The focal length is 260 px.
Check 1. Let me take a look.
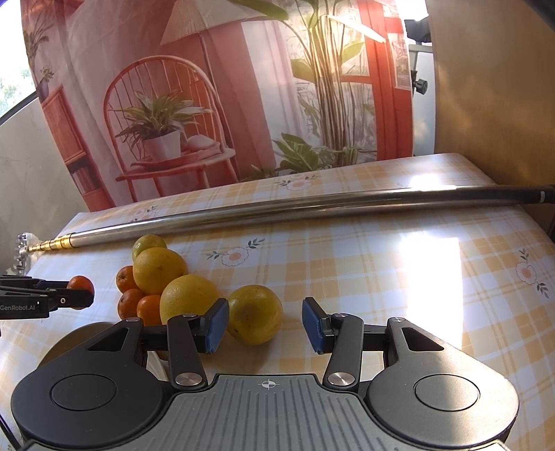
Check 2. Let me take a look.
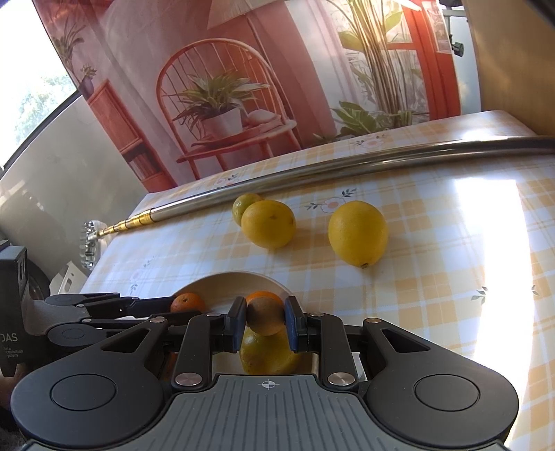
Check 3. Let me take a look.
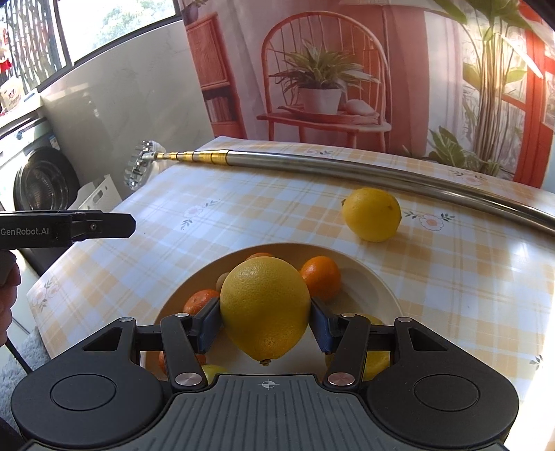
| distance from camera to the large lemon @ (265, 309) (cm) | 11.4 |
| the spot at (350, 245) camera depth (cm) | 26.3 |
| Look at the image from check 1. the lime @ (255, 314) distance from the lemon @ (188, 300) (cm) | 5.2 |
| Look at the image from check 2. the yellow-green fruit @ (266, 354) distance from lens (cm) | 16.5 |
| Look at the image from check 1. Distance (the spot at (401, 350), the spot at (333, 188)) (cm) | 31.5 |
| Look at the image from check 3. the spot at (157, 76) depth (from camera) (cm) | 100.3 |
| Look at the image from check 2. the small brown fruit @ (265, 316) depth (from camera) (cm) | 12.4 |
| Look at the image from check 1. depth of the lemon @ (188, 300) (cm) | 18.7 |
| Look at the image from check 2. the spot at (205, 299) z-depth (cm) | 26.9 |
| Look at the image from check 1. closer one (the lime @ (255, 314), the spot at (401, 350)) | spot at (401, 350) |
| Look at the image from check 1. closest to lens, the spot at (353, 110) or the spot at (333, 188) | spot at (333, 188) |
